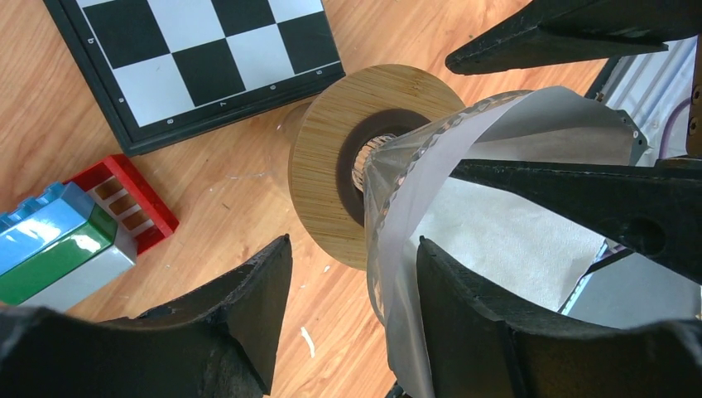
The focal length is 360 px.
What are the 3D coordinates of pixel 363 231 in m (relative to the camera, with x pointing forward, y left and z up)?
(0.171, -0.003, -0.014)

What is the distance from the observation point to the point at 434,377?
0.11 meters

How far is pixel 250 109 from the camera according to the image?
24.7 cm

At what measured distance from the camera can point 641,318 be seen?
495 mm

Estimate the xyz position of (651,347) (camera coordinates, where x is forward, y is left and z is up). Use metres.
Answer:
(0.037, -0.030, -0.015)

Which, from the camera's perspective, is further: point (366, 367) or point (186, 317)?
point (366, 367)

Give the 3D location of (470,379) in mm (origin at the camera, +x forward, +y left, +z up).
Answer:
(80, -26, -40)

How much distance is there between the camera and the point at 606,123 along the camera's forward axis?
0.12 meters

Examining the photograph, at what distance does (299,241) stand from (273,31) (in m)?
0.17

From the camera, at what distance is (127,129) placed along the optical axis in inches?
8.80

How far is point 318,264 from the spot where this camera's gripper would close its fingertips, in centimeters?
18.0

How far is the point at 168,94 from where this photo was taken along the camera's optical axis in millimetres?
228

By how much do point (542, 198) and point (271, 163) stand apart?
0.23 metres

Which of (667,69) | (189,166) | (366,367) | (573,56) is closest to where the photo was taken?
(573,56)

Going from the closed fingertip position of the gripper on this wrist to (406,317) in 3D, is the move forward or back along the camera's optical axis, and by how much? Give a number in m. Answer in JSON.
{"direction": "back", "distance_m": 0.036}

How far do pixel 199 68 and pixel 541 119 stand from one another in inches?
8.22

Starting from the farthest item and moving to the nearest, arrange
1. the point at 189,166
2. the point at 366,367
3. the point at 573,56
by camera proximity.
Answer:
the point at 366,367
the point at 189,166
the point at 573,56

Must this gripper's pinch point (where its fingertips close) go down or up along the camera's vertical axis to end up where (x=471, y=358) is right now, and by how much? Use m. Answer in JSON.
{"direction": "down", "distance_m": 0.018}

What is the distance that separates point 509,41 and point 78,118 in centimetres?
27.6

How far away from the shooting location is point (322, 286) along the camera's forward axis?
0.33 metres

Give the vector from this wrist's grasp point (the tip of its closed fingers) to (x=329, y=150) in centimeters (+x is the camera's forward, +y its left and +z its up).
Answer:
(0.9, 1.1, 4.0)

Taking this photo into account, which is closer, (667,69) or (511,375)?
(511,375)

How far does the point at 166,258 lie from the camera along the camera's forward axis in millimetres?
279

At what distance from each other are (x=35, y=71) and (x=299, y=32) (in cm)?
17.5

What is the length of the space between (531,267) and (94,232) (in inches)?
9.34

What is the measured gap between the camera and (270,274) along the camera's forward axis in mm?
109
